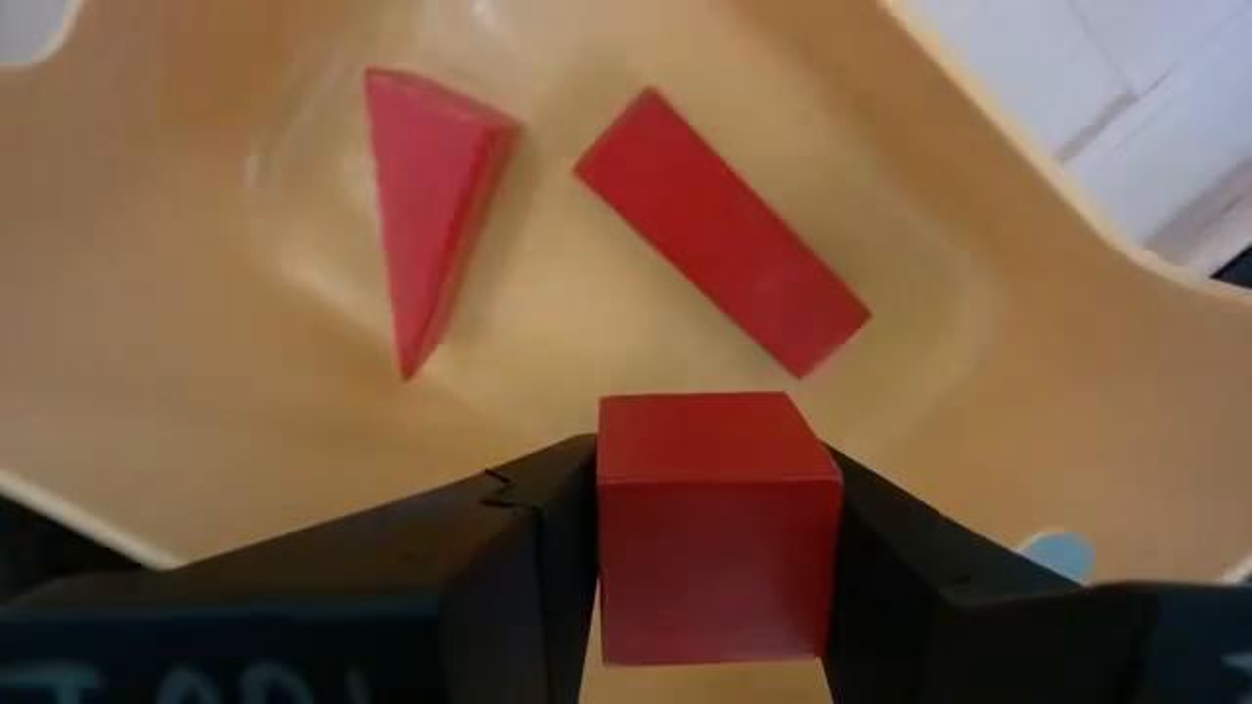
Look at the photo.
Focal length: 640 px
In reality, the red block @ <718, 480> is 3.0 cm wide.
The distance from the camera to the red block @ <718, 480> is 7.9 cm.
